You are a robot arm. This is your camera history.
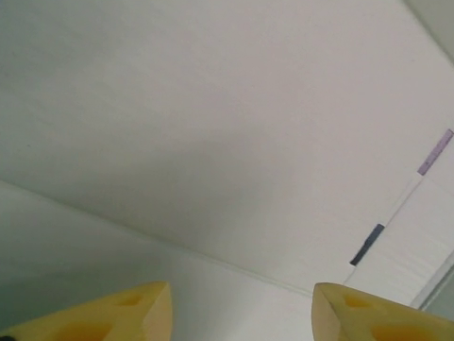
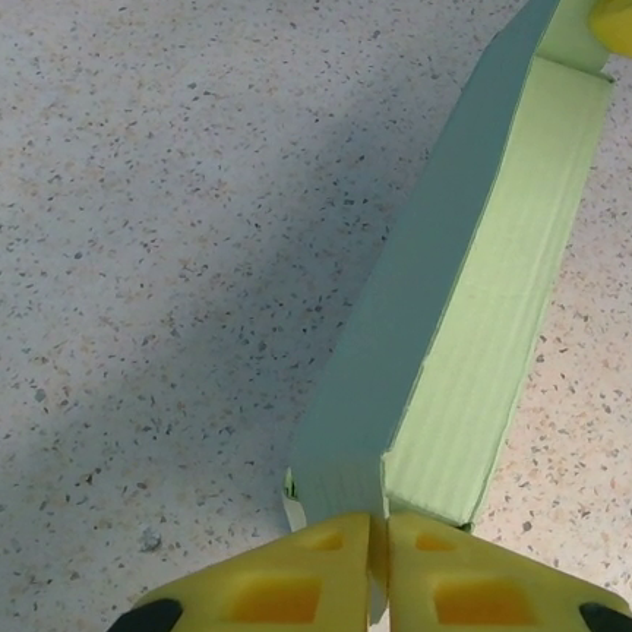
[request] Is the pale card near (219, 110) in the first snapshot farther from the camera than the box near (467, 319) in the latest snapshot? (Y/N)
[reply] N
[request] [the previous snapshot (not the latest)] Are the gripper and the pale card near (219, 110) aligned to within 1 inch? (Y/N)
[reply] N
